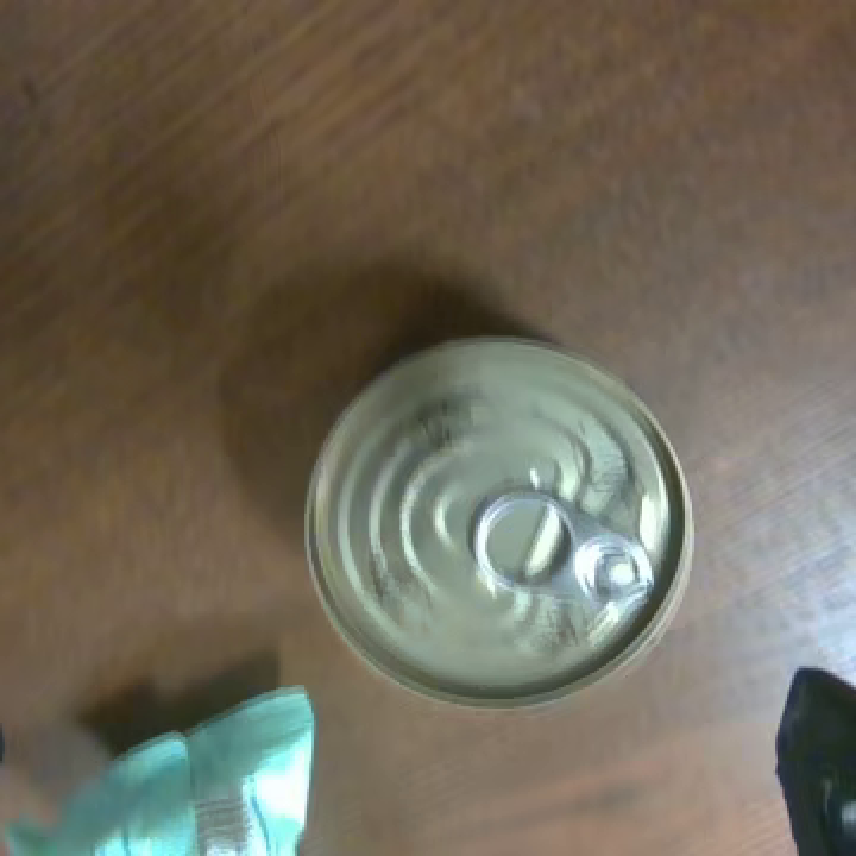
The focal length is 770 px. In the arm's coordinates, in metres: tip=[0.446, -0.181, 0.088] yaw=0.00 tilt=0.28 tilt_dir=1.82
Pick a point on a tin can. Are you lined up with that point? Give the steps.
Tin can: pixel (498, 514)
Going straight down, the gripper lands at: (415, 551)
Gap right in the image ≈ 0.016 m
Gap up in the image ≈ 0.008 m
Image right, in the arm's axes = (cos(yaw), sin(yaw)) = (cos(0.00), sin(0.00)) = (1.000, 0.000)
Image up, in the arm's axes = (-sin(yaw), cos(yaw)) = (0.000, 1.000)
Move = gap right × image right + gap up × image up = 0.016 × (1.000, 0.000) + 0.008 × (0.000, 1.000) = (0.016, 0.008) m
New position = tip + move = (0.446, -0.181) + (0.016, 0.008) = (0.462, -0.173) m
Length of the move = √(0.016² + 0.008²) = 0.018 m
Lined up (within 0.02 m)? 0.018 < 0.02, so yes
